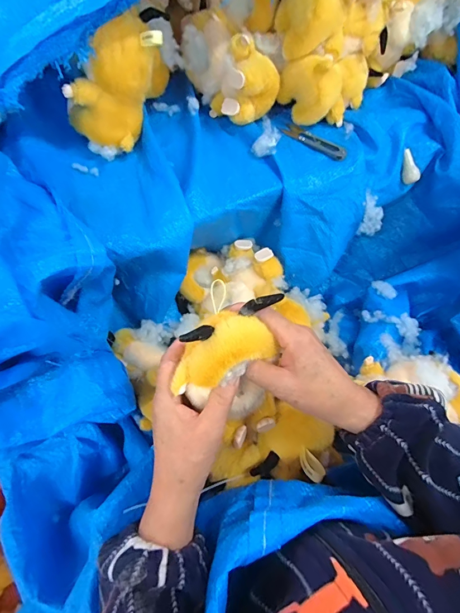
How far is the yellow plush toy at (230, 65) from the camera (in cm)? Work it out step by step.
Edges: (194, 14), (259, 119)
Actual size across the line of sight ~ 16.2 cm
Size in pixels = sqrt((259 - 194)**2 + (119 - 14)**2) = 123 px
Focal length ~ 350 px
Depth = focal length * actual size / size in pixels = 350 * 16.2 / 123 = 46.1 cm
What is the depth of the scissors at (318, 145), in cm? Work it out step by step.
Edges: (286, 127), (344, 157)
Actual size across the line of sight ~ 8.9 cm
Size in pixels = sqrt((344 - 286)**2 + (157 - 127)**2) = 65 px
Depth = focal length * actual size / size in pixels = 350 * 8.9 / 65 = 47.9 cm
